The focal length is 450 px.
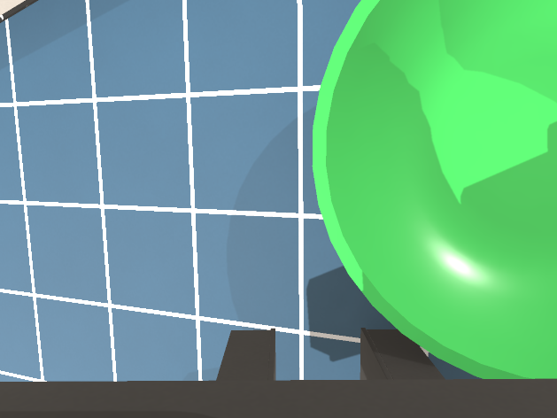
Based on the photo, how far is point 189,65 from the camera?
0.129m

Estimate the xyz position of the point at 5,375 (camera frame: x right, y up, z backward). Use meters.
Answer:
(-0.108, -0.066, -0.176)

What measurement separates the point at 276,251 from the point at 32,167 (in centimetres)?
9.3

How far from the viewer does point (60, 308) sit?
161 mm

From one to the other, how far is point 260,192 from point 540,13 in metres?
0.078

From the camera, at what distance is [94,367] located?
0.522ft

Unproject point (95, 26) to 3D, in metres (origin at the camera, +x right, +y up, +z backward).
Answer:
(-0.057, 0.057, -0.138)

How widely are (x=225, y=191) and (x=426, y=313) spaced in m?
0.065

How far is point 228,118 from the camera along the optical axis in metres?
0.127

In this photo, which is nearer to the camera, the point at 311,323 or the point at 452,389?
the point at 452,389

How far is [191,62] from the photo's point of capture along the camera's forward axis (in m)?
0.129

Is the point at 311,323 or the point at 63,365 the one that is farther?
the point at 63,365

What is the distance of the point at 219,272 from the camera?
13.6cm

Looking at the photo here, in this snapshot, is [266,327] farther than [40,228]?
No

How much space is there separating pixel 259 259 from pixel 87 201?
0.064 meters

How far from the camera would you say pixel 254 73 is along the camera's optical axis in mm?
123

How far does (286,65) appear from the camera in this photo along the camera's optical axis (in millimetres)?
119
